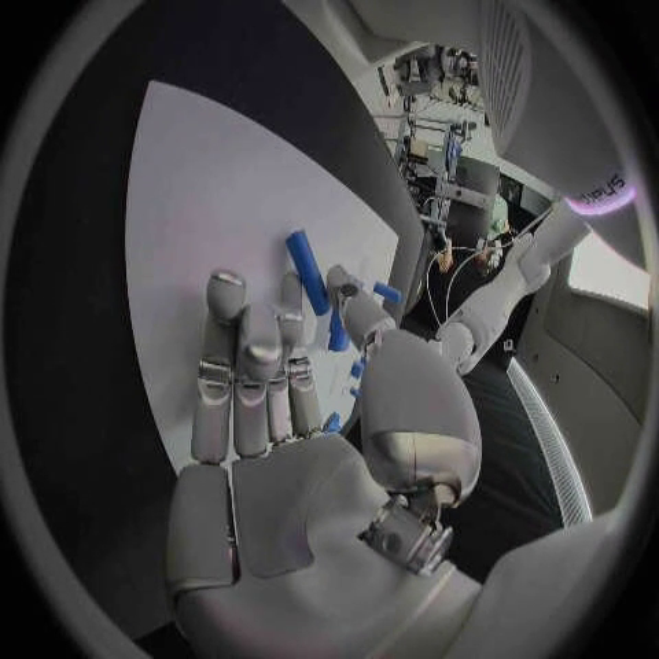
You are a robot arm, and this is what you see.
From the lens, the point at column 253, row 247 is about 102 millimeters away.
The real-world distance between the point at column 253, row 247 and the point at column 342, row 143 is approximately 114 millimeters.
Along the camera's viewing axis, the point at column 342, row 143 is 132 millimeters out.
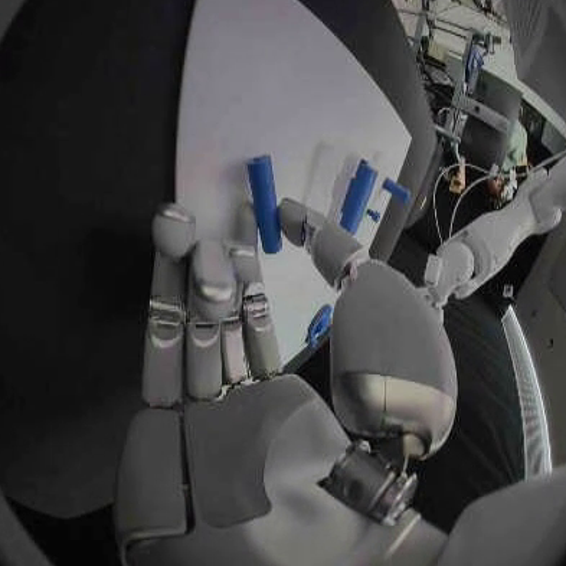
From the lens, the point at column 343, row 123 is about 140 millimeters away.
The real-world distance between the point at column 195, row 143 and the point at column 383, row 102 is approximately 209 millimeters.
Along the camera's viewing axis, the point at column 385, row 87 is 154 millimeters out.
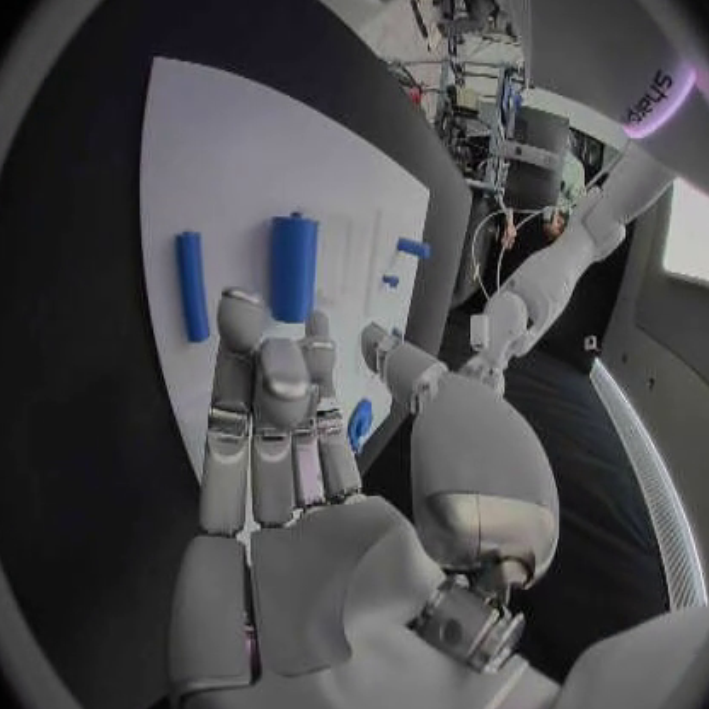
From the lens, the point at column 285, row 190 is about 147 millimeters away.
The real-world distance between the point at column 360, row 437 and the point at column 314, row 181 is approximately 298 millimeters.
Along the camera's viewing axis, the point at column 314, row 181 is 164 millimeters out.
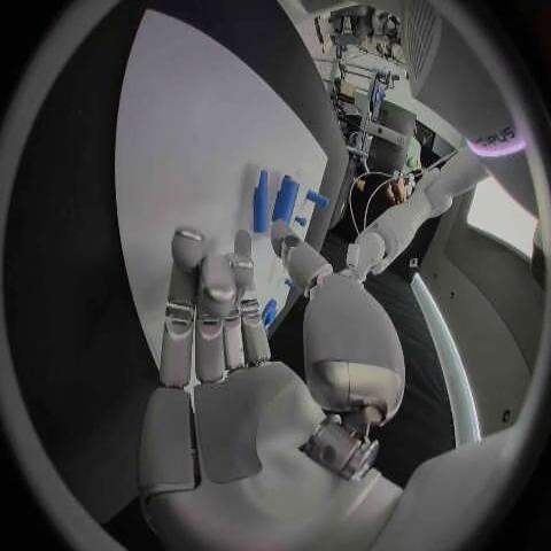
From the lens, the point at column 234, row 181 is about 125 millimeters away.
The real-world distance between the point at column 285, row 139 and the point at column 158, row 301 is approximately 189 millimeters.
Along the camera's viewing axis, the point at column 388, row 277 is 2153 millimeters out.
